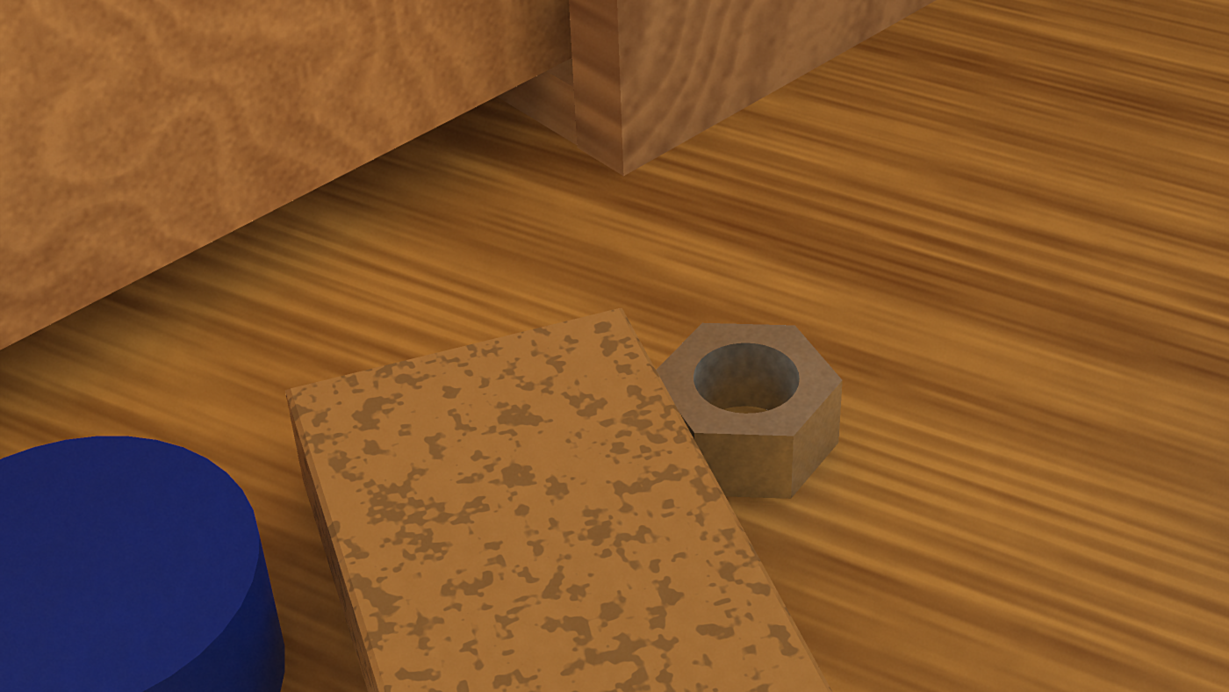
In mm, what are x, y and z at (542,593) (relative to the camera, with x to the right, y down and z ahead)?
(-10, 33, 248)

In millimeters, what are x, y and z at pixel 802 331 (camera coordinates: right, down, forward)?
(32, -2, 318)

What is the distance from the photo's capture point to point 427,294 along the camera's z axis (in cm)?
32.9

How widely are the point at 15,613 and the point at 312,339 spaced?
89 millimetres

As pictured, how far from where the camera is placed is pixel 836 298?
12.79 inches

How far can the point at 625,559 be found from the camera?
9.91 inches

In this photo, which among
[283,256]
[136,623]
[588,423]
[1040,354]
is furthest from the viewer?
[283,256]

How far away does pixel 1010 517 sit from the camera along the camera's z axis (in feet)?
0.931

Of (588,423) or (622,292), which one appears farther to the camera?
(622,292)

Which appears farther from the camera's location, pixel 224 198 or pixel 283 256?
pixel 283 256

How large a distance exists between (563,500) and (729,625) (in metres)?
0.032

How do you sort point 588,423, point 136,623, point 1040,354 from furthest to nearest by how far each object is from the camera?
point 1040,354, point 588,423, point 136,623

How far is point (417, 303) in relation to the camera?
0.328m

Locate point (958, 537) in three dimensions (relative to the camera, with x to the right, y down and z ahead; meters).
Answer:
(0.052, 0.029, 0.281)

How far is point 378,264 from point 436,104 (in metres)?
0.032

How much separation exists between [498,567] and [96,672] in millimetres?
53

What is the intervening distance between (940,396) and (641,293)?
0.185 ft

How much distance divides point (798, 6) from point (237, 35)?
0.117 m

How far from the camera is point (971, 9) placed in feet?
1.299

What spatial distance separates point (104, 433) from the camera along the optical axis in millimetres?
305

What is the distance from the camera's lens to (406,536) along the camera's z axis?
0.256 m

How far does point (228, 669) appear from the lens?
0.245 m
